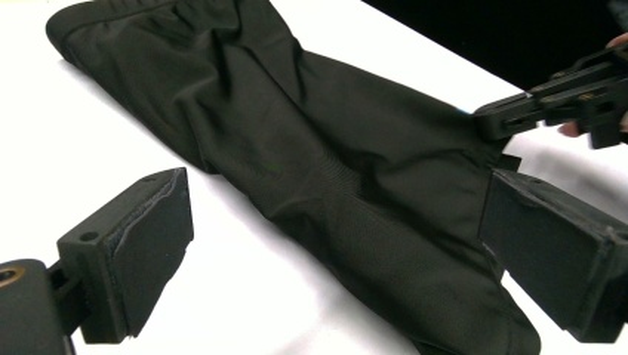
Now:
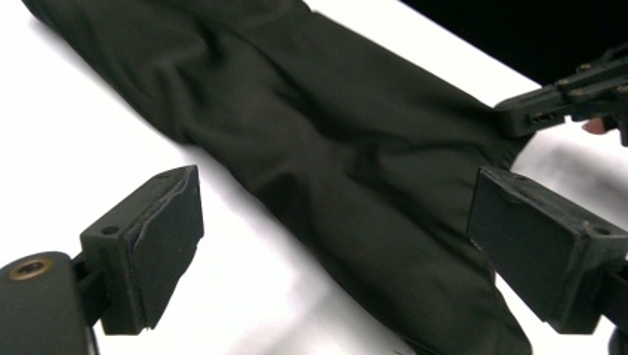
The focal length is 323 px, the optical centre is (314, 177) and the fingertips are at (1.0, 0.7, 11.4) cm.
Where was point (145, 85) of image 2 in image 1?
[170, 117]
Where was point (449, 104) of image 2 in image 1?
[432, 115]
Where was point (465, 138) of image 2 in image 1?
[451, 145]
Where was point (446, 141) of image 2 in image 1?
[434, 149]
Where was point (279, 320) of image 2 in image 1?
[287, 327]
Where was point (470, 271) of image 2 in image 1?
[477, 274]
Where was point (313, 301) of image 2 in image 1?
[324, 306]
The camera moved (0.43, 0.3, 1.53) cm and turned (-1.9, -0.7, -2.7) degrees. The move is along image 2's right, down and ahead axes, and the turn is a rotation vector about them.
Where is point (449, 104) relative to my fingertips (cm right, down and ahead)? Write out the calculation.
Same point in image 1: (432, 115)
Lens distortion: small
Without the rotation = (432, 115) rotated by (1.9, 0.7, 2.7) degrees = (440, 109)
Disparity in x = 440 - 449 = -9 px, too small to triangulate
Depth ≈ 25.4 cm
Right of the camera = (x - centre x) * depth / focal length = (449 - 314) * 25.4 / 323 = 10.6 cm
Down from the camera = (y - centre y) * depth / focal length = (104 - 177) * 25.4 / 323 = -5.7 cm
Offset = (right, down, depth) - fingertips = (10.6, -5.7, 25.4) - (1.0, 0.7, 11.4) = (9.6, -6.4, 14.0) cm
Is that point where the fingertips would close? no
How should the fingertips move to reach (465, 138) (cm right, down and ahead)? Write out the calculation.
Same point in image 1: (451, 145)
Lens distortion: small
Without the rotation = (451, 145) rotated by (1.9, 0.7, 2.7) degrees = (458, 141)
Disparity in x = 458 - 465 = -7 px, too small to triangulate
Depth ≈ 24.6 cm
Right of the camera = (x - centre x) * depth / focal length = (465 - 314) * 24.6 / 323 = 11.5 cm
Down from the camera = (y - centre y) * depth / focal length = (138 - 177) * 24.6 / 323 = -3.0 cm
Offset = (right, down, depth) - fingertips = (11.5, -3.0, 24.6) - (1.0, 0.7, 11.4) = (10.5, -3.7, 13.2) cm
Is that point where the fingertips would close? no
